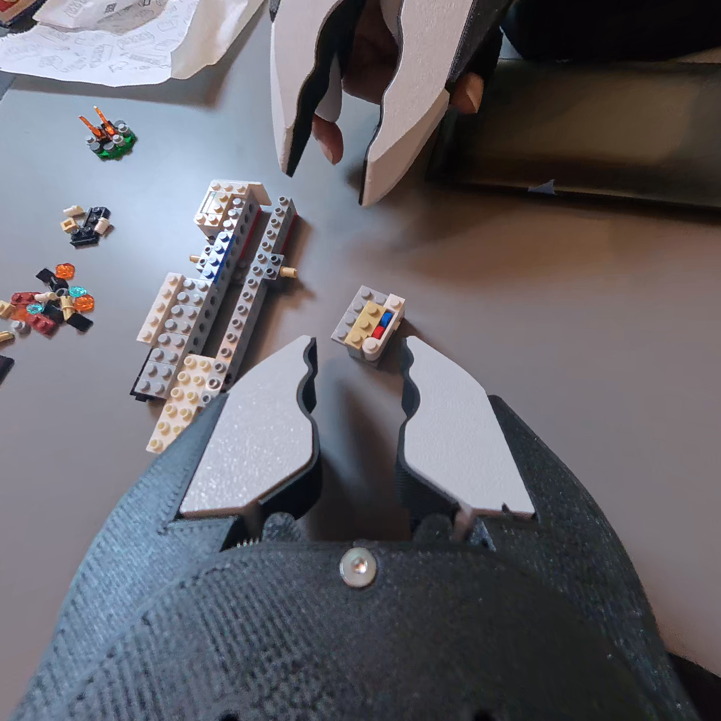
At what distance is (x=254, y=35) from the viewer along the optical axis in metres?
0.26

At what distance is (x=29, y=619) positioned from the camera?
0.429 ft

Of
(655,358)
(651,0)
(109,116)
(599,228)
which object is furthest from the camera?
(109,116)

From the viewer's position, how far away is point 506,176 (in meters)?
0.17

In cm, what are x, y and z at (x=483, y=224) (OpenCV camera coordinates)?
(7.2, -7.9, 17.6)

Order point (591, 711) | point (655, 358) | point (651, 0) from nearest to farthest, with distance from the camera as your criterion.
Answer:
point (591, 711) → point (655, 358) → point (651, 0)

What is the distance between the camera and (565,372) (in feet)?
0.47

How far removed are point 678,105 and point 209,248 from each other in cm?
27.9

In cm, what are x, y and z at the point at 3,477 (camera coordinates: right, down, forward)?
(-18.0, 5.9, 15.3)

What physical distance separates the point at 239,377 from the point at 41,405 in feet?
0.36

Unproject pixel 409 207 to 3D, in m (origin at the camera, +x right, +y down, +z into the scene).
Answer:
(0.030, -0.094, 0.185)

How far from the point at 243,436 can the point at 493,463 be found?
6.2 centimetres

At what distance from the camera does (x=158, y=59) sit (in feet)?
0.81

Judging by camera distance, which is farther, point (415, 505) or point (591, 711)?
point (415, 505)

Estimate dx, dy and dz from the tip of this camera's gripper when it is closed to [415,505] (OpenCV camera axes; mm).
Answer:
(14, 44, -71)

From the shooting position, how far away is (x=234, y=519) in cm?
6.1

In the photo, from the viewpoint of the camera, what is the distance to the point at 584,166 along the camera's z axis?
0.17 meters

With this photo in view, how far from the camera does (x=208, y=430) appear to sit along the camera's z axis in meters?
0.08

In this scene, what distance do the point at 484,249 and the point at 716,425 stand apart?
0.426ft

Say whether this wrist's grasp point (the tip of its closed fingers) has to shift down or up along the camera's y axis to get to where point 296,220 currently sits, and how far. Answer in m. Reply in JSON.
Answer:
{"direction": "up", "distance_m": 0.079}

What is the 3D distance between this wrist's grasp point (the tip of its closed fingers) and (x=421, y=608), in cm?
11.0

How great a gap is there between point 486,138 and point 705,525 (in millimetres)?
214

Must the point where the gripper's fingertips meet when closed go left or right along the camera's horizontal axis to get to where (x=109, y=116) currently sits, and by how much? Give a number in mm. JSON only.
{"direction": "left", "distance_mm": 200}

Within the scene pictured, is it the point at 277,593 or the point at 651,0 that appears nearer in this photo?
the point at 277,593

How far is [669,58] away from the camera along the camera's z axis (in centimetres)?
20.1

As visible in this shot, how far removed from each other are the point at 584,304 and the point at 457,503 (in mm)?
143
